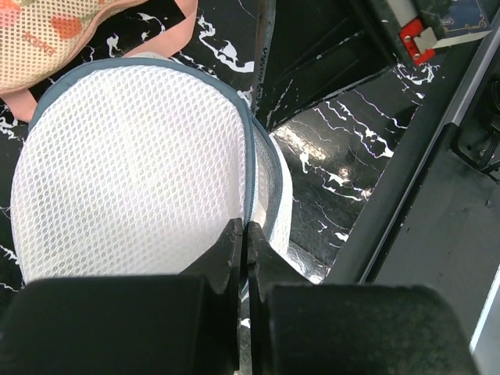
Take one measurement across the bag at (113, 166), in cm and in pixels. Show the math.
Real span ≈ 14.5 cm
Endpoints: (14, 172), (283, 156)
Span in the image = √((283 − 14)² + (172 − 156)²) = 269 px
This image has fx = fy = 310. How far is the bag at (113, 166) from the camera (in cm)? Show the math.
Distance = focal length × real span ÷ span in the image = 310 × 14.5 ÷ 269 = 16.7 cm
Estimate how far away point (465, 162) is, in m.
0.338
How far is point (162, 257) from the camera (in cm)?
15.6
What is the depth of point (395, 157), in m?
0.325
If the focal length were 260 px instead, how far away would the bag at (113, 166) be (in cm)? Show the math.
Distance = focal length × real span ÷ span in the image = 260 × 14.5 ÷ 269 = 14.0 cm
